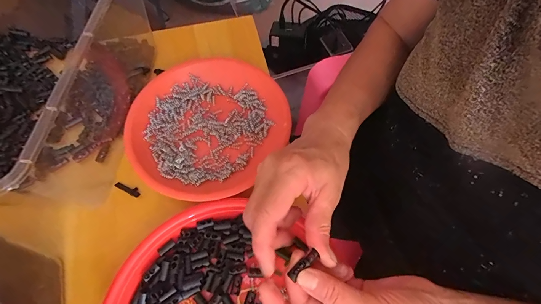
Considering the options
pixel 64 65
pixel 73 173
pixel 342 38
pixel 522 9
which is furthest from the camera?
pixel 342 38

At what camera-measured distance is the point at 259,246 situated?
215mm

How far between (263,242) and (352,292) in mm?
71

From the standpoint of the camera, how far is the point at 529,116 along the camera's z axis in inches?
7.69

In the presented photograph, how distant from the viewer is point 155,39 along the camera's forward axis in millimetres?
424

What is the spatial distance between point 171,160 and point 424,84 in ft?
0.926

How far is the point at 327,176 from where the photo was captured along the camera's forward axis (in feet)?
0.794

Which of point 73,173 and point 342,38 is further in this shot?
point 342,38

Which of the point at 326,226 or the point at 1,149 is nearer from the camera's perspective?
the point at 326,226

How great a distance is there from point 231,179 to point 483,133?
24.3 centimetres

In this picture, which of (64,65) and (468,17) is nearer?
(468,17)

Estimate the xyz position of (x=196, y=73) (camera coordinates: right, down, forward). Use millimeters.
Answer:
(-100, -106, 395)

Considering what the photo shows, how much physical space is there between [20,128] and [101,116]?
0.100 metres

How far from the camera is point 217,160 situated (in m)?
0.357

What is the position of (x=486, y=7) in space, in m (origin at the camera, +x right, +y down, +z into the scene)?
(0.154, -0.104, 0.208)

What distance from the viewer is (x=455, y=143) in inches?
9.17

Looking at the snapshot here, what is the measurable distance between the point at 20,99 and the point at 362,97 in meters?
0.428

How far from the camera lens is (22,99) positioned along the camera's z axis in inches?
14.89

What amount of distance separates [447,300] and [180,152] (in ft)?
0.982

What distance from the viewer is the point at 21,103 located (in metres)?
0.376

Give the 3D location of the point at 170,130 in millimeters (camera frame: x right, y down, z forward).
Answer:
(-128, -27, 371)

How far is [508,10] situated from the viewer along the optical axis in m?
0.188

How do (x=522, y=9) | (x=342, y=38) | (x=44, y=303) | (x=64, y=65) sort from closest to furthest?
(x=522, y=9)
(x=44, y=303)
(x=64, y=65)
(x=342, y=38)
